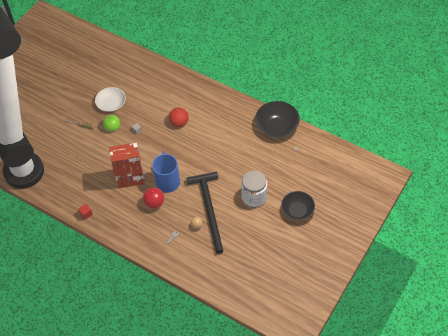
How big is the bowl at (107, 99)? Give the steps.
True size ≈ 11.0 cm
Endpoints: (95, 99), (124, 99)
Apparent size = 124 - 95 = 29 px
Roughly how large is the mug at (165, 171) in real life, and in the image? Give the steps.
True size ≈ 14.4 cm
Endpoints: (162, 152), (169, 192)
Apparent size = √((169 - 162)² + (192 - 152)²) = 41 px
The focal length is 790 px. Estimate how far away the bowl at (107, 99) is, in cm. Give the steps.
Distance = focal length × true size / apparent size = 790 × 11.0 / 29 = 299.7 cm
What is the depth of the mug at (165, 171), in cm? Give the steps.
Distance = focal length × true size / apparent size = 790 × 14.4 / 41 = 277.5 cm
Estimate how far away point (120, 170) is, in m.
2.700
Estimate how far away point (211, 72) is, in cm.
399.9
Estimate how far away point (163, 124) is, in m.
2.938
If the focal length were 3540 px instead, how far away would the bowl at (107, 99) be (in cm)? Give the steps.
Distance = focal length × true size / apparent size = 3540 × 11.0 / 29 = 1342.8 cm
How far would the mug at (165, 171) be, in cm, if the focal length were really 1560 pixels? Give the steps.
Distance = focal length × true size / apparent size = 1560 × 14.4 / 41 = 547.9 cm
